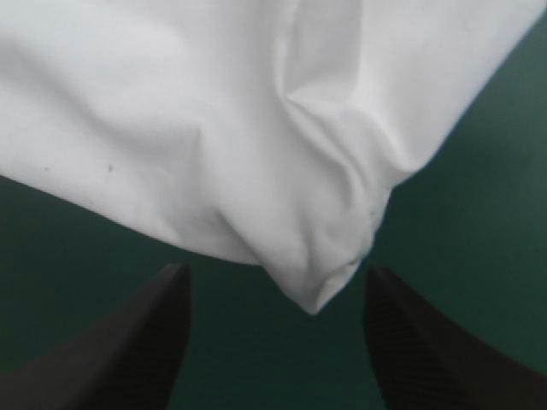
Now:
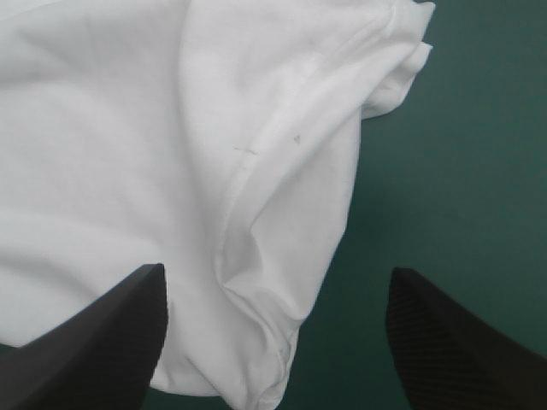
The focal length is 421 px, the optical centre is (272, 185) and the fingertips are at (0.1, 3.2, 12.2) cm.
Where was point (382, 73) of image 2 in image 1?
out of view
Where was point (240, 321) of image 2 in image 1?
[308, 162]
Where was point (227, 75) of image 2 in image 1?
out of view
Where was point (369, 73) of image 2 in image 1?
out of view
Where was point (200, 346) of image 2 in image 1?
[238, 197]
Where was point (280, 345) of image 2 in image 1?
[373, 204]
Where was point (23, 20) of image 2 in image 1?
out of view
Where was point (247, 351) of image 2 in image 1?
[315, 210]
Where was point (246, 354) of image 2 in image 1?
[313, 214]
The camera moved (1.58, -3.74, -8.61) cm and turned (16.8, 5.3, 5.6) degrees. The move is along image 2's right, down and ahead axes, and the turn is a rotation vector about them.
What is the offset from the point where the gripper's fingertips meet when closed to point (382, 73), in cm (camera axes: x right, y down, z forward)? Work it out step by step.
In image 1: out of view, so can't triangulate
Depth by eye ≈ 19.9 cm
Right of the camera = (x − centre x) × depth ÷ focal length = (382 − 272) × 19.9 ÷ 421 = 5.2 cm
Down from the camera = (y − centre y) × depth ÷ focal length = (73 − 185) × 19.9 ÷ 421 = -5.3 cm
Offset = (right, down, depth) − fingertips = (5.2, -5.3, 19.9) − (0.1, 3.2, 12.2) = (5.1, -8.5, 7.7) cm
If I closed now, would that point be between the fingertips? no
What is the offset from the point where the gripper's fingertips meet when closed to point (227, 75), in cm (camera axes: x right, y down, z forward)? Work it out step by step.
In image 1: out of view, so can't triangulate
Depth by eye ≈ 20.1 cm
Right of the camera = (x − centre x) × depth ÷ focal length = (227 − 272) × 20.1 ÷ 421 = -2.1 cm
Down from the camera = (y − centre y) × depth ÷ focal length = (75 − 185) × 20.1 ÷ 421 = -5.3 cm
Offset = (right, down, depth) − fingertips = (-2.1, -5.3, 20.1) − (0.1, 3.2, 12.2) = (-2.2, -8.5, 7.9) cm
If I closed now, would that point be between the fingertips? no
